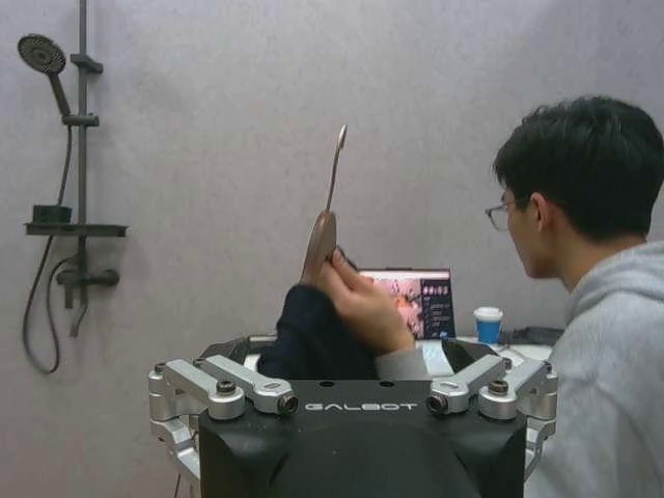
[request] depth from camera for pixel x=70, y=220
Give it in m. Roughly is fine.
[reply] 1.35 m.
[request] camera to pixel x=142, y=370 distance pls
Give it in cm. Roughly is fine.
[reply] The depth is 140 cm.
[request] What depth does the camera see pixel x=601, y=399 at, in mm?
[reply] Roughly 387 mm from the viewpoint.
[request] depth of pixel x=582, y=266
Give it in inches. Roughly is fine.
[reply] Pixel x=582, y=266 sits about 22 in away.
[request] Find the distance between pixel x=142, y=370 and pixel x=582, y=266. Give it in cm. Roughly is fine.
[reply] That's roughly 136 cm.
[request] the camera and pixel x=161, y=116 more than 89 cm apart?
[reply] yes
